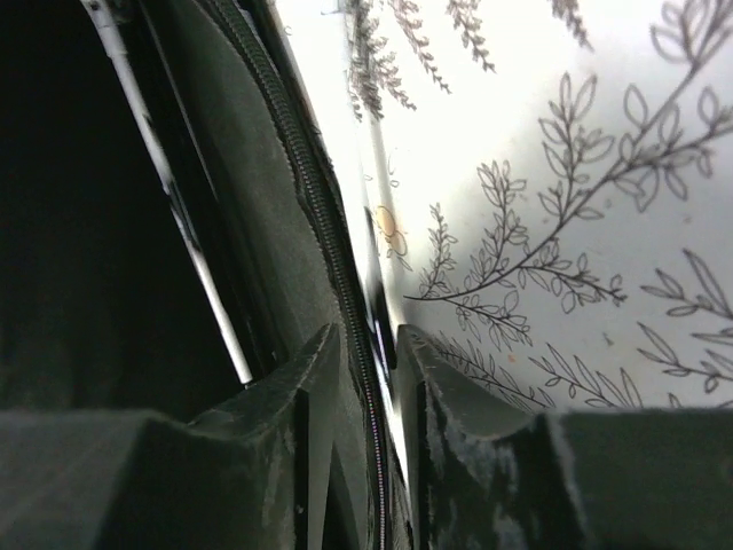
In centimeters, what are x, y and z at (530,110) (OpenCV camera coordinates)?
(2.6, -2.7, 7.2)

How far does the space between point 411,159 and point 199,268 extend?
176mm

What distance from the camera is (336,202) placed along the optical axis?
0.492 ft

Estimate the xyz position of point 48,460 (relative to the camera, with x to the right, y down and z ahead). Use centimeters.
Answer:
(-2.3, 1.3, 3.2)

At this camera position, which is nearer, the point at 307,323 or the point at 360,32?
the point at 360,32

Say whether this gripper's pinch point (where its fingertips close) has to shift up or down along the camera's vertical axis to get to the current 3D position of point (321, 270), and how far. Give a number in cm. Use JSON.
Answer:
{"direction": "up", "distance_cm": 2.3}

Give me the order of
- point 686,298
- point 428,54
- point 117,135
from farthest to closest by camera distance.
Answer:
point 117,135 → point 428,54 → point 686,298

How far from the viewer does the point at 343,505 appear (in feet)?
0.939

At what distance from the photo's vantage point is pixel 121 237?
22.9 cm

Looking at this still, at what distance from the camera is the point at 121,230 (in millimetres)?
230

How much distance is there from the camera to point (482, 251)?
0.098 meters

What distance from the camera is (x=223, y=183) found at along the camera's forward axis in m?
0.258

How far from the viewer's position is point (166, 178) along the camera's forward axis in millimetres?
238

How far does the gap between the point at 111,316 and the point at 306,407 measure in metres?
0.183

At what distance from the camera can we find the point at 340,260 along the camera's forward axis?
6.04 inches

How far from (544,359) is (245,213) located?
7.70 inches

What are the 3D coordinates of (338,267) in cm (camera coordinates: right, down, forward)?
(-1.1, -0.4, 15.4)

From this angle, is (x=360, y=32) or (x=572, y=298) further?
(x=360, y=32)

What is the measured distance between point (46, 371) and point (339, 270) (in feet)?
0.480

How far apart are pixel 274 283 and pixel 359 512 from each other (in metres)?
0.146

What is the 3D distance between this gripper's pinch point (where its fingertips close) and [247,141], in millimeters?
121

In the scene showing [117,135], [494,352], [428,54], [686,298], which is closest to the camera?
[686,298]

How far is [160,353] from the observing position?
0.773 ft

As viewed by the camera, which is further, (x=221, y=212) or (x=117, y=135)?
(x=221, y=212)

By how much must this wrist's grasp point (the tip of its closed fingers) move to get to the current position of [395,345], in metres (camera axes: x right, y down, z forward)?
(0.010, 0.003, 0.005)

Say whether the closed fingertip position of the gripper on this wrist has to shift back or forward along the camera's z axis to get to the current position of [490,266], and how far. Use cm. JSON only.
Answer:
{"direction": "back", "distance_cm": 5.2}

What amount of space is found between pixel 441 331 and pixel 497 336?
0.026m
